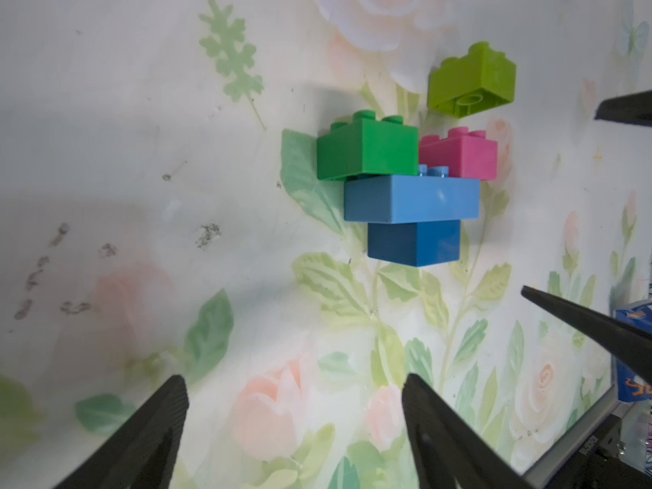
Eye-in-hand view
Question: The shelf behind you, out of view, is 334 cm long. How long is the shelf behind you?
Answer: 334 cm long.

Question: Relative to the camera, is the green brick located at (368, 151) nearer than point (618, 430)? Answer yes or no.
Answer: Yes.

Question: What's the z-distance of the loose lime brick located at (470, 81) from the camera? In inches, please. No need to be exact. Use a full sentence.
Answer: The range from the camera to the loose lime brick located at (470, 81) is 6 in.

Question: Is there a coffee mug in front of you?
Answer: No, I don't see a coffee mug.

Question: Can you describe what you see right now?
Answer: I see a few colourful toy bricks, most of them stacked together, on a pale surface with a floral pattern, with dark gripper parts at the edges of the view.

